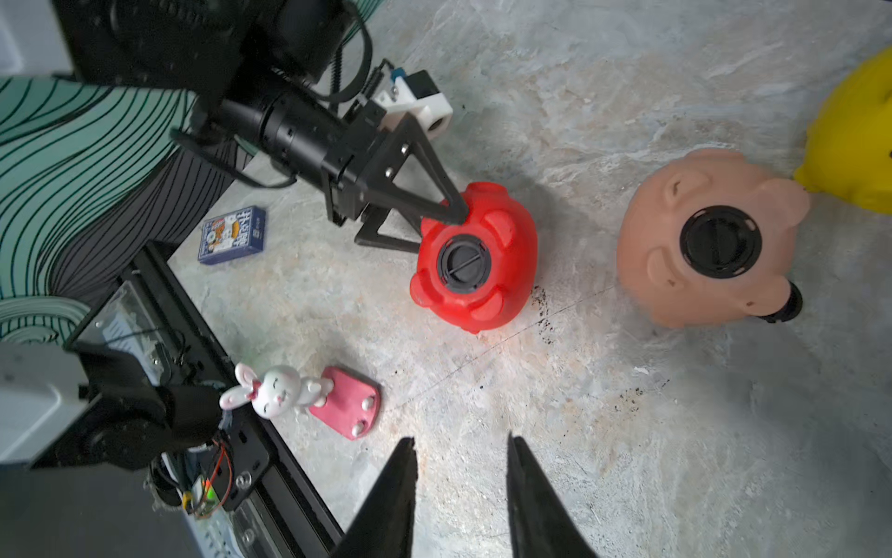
Question: Does the small blue box located at (232, 236) have to shift right or left so it's in the horizontal middle of the photo?
Answer: right

Question: Along the camera's depth axis, is the small blue box located at (232, 236) closer or farther than the peach pig?
Answer: farther

Question: Which side is the small blue box located at (232, 236) on compared to the peach pig in the image, right or left?
Answer: left

